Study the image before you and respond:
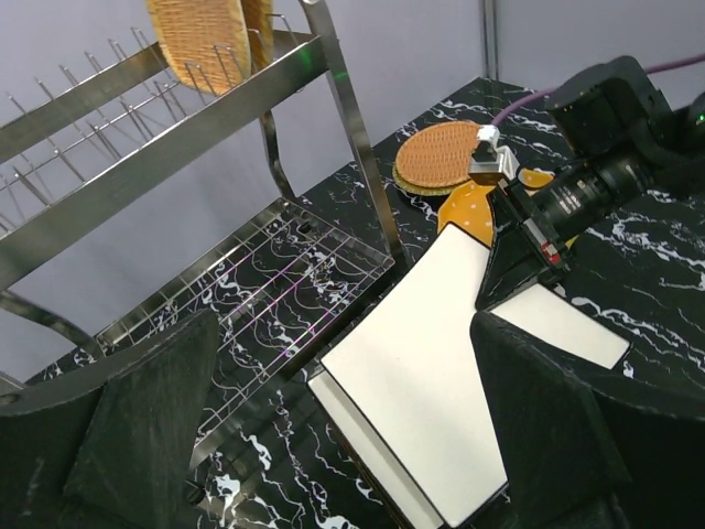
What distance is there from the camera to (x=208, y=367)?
134 mm

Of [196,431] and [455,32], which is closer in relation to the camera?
[196,431]

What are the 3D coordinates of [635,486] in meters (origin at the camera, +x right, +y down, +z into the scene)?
(0.043, 0.034, 0.066)

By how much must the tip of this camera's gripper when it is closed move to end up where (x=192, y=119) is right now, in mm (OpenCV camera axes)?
(-121, -132, 175)

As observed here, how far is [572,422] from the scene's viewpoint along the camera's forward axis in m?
0.083

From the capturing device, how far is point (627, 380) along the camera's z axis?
0.289 ft

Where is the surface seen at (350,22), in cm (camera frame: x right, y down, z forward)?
(-0.6, -43.0, 74.5)

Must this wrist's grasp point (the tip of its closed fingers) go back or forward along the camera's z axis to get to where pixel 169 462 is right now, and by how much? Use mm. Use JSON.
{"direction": "back", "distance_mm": 44}

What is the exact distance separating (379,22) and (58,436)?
2.824ft

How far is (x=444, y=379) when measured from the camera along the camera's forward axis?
420mm

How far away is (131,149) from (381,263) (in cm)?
41.3

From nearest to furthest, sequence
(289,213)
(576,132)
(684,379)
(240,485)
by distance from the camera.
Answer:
(576,132)
(684,379)
(240,485)
(289,213)

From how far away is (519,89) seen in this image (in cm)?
89.8

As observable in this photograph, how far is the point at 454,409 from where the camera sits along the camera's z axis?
406 mm

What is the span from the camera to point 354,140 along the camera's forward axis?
443mm

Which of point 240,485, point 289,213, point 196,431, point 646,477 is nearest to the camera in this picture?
point 646,477

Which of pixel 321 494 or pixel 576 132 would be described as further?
pixel 321 494

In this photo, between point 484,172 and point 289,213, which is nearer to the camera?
point 484,172

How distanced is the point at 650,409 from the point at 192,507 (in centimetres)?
56.0

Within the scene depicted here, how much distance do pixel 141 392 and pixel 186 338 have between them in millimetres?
26

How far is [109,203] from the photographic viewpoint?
310mm

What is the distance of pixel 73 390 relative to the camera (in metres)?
0.078

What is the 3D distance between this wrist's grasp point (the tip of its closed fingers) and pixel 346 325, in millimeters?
430

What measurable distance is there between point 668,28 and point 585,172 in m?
0.482

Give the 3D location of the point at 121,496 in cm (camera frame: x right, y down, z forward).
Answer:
(-4.6, 4.5, 8.4)

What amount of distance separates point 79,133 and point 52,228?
14.88 inches

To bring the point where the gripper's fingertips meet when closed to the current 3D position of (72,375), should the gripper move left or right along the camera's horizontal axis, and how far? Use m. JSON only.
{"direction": "left", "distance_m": 0.057}
